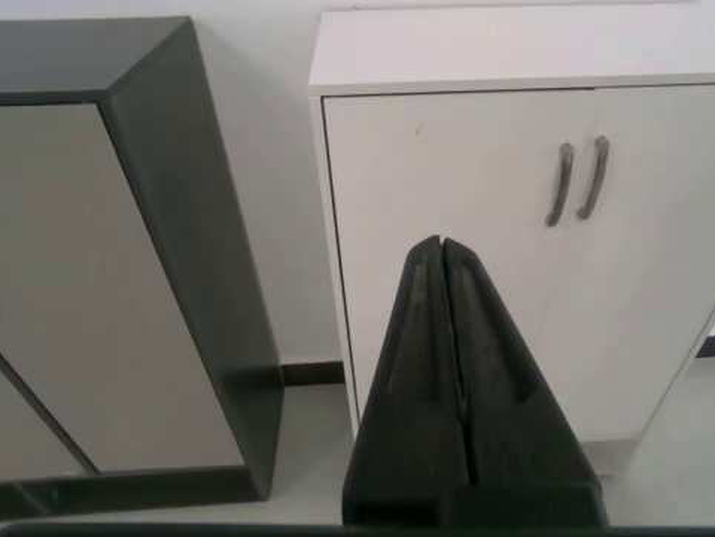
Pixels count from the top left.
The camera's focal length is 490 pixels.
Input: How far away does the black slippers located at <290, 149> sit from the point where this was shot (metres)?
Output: Can't see any black slippers.
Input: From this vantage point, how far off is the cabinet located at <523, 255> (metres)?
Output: 0.515
